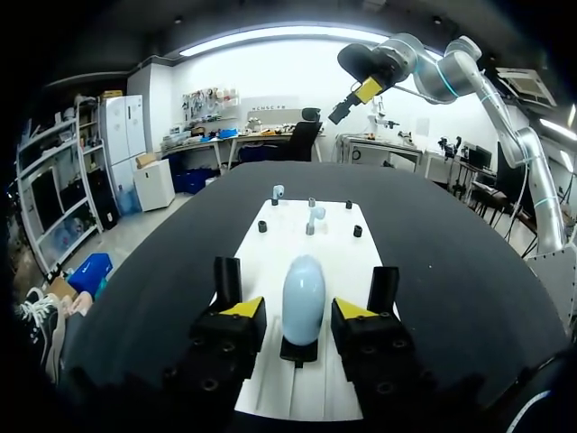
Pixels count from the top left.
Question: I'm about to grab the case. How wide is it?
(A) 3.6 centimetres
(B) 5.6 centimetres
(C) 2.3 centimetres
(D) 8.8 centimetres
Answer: (C) 2.3 centimetres

